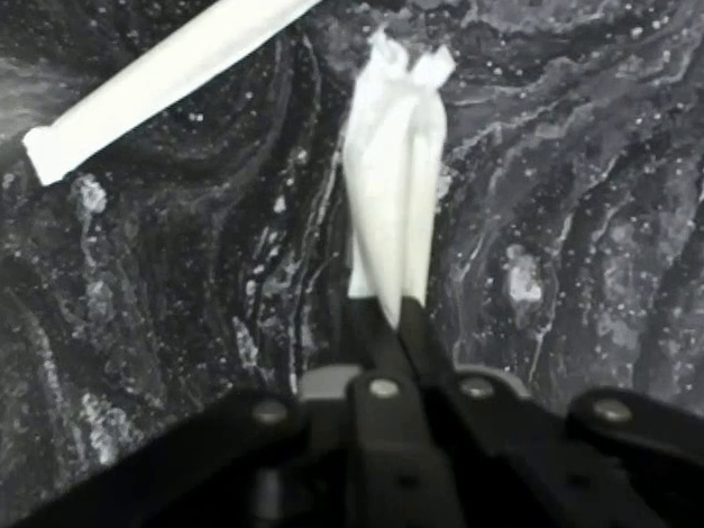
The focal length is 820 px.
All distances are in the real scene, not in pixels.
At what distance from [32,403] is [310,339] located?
0.149 meters

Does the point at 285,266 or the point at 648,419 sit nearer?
the point at 648,419

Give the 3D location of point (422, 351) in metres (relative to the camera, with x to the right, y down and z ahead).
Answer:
(0.012, 0.015, 0.146)

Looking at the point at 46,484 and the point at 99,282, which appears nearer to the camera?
the point at 99,282

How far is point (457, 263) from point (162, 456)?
0.514ft

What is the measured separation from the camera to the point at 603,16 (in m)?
0.216

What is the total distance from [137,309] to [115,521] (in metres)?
0.221

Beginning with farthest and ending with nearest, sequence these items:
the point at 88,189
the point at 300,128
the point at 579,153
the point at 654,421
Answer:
the point at 88,189 → the point at 300,128 → the point at 579,153 → the point at 654,421

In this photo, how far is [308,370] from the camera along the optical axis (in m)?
0.284

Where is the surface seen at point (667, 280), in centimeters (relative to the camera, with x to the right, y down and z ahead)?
(8.1, 0.4, 22.9)

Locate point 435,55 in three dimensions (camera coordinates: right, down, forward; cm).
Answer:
(2.2, -5.7, 23.3)

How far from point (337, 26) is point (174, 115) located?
2.63 inches

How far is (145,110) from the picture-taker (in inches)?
10.90

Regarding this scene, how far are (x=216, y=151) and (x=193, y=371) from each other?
8.6 centimetres

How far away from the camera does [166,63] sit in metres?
0.267

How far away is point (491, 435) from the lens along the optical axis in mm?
117

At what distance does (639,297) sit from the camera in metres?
0.233

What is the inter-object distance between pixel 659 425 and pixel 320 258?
15.7cm

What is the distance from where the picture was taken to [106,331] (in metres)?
0.318

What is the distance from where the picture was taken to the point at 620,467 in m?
0.119

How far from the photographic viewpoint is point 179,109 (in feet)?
0.898

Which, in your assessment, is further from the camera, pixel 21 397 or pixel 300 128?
pixel 21 397

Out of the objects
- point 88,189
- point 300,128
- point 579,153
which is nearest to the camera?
point 579,153
